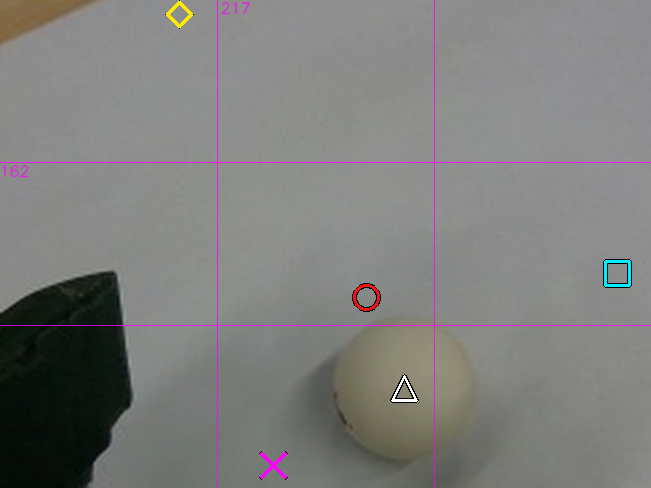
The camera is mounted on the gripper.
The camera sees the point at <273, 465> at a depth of 17.1 cm.
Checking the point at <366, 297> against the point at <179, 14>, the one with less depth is the point at <366, 297>.
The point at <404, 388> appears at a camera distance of 14.7 cm.
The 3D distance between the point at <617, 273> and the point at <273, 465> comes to 13.7 cm.
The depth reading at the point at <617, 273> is 20.3 cm.
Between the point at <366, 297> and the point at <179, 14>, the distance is 19.1 cm.
